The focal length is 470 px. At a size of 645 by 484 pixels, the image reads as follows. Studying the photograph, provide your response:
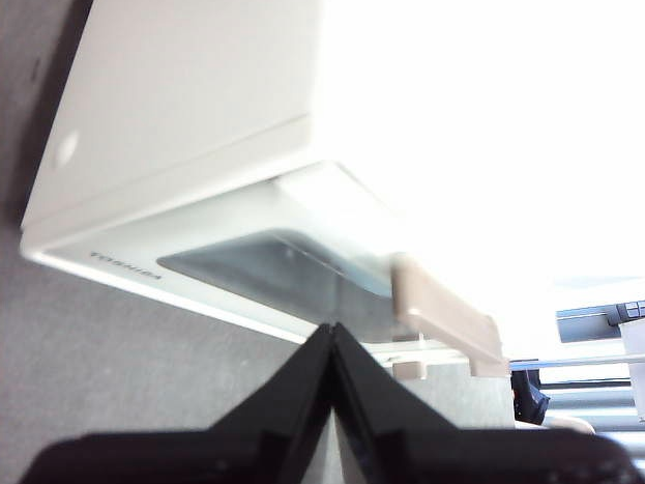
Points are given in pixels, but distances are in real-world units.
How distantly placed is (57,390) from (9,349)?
0.034m

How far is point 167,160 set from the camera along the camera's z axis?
0.571ft

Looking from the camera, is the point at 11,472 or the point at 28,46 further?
the point at 28,46

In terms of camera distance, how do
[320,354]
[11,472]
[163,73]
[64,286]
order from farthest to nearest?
[64,286], [11,472], [163,73], [320,354]

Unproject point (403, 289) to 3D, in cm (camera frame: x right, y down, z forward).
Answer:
(3.3, 2.0, 19.3)

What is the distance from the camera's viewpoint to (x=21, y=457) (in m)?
0.237

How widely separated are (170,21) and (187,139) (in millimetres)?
79

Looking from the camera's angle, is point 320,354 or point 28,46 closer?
point 320,354

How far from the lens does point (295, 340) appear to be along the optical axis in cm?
40.7

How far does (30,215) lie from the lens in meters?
0.231

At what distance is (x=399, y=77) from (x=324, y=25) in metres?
0.037

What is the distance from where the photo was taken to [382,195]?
0.516ft

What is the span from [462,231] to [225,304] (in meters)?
0.166

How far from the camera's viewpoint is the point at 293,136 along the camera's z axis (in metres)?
0.137

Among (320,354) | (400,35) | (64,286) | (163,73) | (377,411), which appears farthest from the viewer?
(64,286)

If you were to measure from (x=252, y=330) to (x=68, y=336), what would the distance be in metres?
0.151

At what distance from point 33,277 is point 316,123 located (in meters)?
0.206

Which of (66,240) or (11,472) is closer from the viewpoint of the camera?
(66,240)

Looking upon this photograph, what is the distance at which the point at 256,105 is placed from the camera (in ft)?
0.501

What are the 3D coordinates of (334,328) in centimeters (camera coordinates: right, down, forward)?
(0.3, 2.3, 12.4)

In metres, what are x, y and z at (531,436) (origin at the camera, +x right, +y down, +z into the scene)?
(0.025, 0.023, 0.055)

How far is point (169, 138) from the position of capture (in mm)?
178

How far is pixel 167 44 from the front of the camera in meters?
0.207
